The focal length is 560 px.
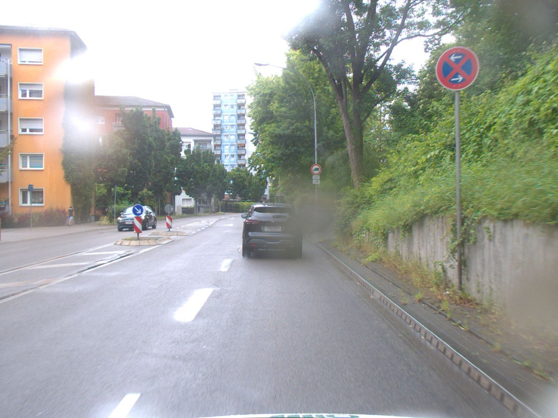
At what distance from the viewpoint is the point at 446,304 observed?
24.7 feet

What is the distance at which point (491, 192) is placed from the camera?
7.17m

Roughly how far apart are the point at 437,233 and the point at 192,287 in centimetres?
451

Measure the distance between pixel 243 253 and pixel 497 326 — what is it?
1022cm

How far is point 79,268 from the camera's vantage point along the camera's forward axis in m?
13.3

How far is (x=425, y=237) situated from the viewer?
1057 cm

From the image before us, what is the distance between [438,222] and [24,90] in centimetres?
4528

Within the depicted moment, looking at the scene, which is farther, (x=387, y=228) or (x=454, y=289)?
(x=387, y=228)

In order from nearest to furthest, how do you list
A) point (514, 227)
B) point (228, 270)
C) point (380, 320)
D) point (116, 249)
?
point (514, 227) → point (380, 320) → point (228, 270) → point (116, 249)

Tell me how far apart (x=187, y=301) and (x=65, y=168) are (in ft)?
136

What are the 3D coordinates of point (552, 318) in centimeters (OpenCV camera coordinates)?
(279, 106, 572)

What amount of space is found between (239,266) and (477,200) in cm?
737

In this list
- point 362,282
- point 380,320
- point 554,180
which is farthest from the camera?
point 362,282

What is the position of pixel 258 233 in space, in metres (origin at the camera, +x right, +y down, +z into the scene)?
(-0.57, 0.67, 16.06)

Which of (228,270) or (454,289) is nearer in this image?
(454,289)

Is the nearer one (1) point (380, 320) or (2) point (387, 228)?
(1) point (380, 320)

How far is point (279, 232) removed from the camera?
16064mm

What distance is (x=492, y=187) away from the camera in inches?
289

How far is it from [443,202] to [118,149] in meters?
42.5

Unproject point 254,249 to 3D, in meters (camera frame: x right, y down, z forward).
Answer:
(-0.69, 1.10, 16.08)

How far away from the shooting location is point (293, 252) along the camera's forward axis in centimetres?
1630

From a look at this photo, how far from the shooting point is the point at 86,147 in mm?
50560

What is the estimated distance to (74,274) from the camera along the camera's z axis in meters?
12.2
